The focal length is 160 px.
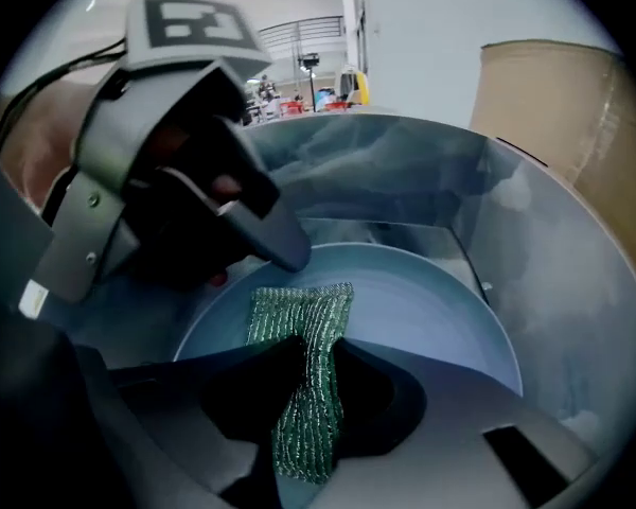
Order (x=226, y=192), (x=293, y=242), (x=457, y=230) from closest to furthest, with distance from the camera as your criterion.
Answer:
(x=226, y=192) → (x=293, y=242) → (x=457, y=230)

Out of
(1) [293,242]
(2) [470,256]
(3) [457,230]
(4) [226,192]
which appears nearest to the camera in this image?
(4) [226,192]

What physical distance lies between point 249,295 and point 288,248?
56 millimetres

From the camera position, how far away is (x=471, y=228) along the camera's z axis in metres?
0.146

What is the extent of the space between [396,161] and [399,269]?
0.362ft

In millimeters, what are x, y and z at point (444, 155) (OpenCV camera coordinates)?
(130, -103, 125)

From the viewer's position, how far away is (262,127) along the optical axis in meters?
0.130

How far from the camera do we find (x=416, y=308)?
0.377 ft

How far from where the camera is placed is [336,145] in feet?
0.456

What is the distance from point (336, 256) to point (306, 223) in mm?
90

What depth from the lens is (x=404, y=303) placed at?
4.68 inches

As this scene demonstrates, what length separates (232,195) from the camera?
6.7cm

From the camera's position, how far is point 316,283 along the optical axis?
13.6 centimetres

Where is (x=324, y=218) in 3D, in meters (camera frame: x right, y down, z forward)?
(0.009, -0.047, 0.210)

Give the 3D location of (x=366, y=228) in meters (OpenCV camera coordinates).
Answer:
(0.061, -0.033, 0.196)

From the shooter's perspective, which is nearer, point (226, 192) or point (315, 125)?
point (226, 192)

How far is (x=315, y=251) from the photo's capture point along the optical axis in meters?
0.132

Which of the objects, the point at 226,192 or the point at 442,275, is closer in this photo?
the point at 226,192

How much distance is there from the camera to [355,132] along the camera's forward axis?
127 mm

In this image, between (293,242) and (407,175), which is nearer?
(293,242)

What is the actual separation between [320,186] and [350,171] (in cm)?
3.7

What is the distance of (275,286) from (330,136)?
5.76 inches

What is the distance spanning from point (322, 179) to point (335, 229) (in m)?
0.061
